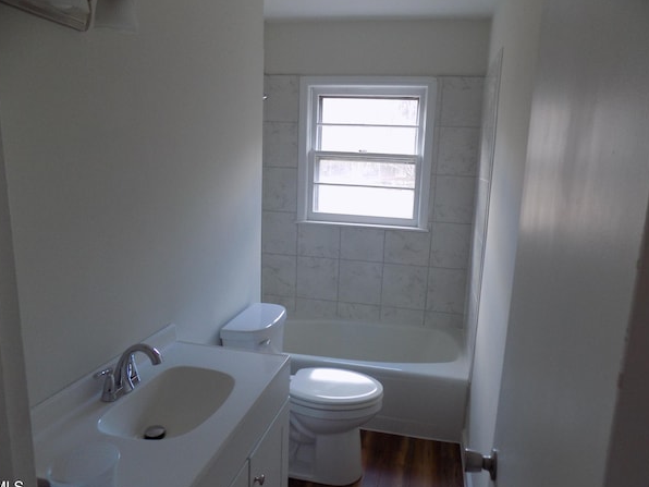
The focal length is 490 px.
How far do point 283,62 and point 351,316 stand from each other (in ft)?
6.12

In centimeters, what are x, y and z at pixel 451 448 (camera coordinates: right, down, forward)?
(72, 116, 272)

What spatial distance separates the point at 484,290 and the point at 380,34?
1.86m

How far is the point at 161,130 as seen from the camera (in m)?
1.58

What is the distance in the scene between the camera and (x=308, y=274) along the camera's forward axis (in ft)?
11.8

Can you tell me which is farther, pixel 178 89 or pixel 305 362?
pixel 305 362

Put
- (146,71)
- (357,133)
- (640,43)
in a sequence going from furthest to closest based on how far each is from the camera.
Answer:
1. (357,133)
2. (146,71)
3. (640,43)

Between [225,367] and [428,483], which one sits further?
[428,483]

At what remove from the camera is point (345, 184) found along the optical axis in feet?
11.7

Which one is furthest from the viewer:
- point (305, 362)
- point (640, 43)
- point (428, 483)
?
point (305, 362)

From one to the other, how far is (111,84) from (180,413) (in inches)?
38.5

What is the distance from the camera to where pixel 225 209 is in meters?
2.05

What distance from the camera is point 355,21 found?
10.6 ft

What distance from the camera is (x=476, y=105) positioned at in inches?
123

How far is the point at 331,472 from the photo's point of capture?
2.37m

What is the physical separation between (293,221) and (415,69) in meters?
1.33

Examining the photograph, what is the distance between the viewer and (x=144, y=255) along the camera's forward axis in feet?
5.01

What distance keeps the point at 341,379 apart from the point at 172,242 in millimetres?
1197

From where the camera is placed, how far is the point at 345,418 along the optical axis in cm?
225

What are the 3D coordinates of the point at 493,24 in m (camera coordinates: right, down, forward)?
(0.99, -1.28, 2.84)

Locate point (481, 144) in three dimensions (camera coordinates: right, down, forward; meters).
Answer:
(0.97, -0.61, 3.00)

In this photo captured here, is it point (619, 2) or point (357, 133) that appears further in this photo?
point (357, 133)

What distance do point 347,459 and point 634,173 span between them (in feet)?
7.41
